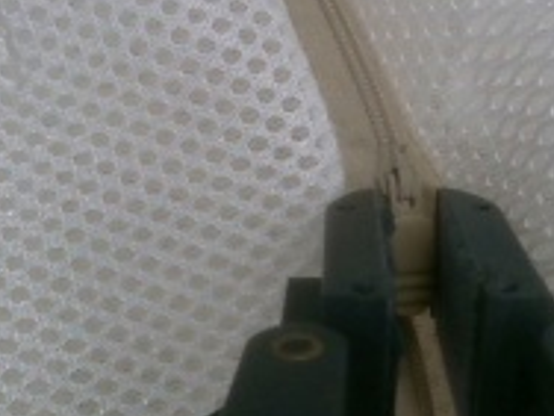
- Hey, which is nearer the camera, the point at <381, 320> or the point at <10, 75>? Tell me briefly.
- Going with the point at <381, 320>.
- I'd like the distance from the camera to the point at <119, 199>. Round it. Tell me briefly.
- Maybe 0.10 m.
- Please tell me the depth of the point at <57, 267> as seen from the camera. Round it. Tell me briefly.
- Depth: 0.10 m.
- i need the depth for the point at <319, 72>
Round it. Tell me briefly.
- The depth is 0.10 m.
